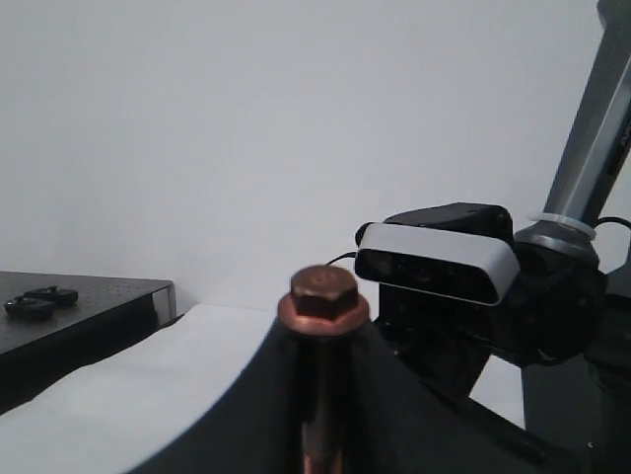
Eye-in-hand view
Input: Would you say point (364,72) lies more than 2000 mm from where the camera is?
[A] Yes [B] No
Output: B
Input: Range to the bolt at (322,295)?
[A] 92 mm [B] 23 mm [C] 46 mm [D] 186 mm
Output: A
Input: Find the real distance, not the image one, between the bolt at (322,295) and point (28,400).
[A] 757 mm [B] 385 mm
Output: A
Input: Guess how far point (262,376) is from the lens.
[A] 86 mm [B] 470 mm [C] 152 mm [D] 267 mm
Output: A
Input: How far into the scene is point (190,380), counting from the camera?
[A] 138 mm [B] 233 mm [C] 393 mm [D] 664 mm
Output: D
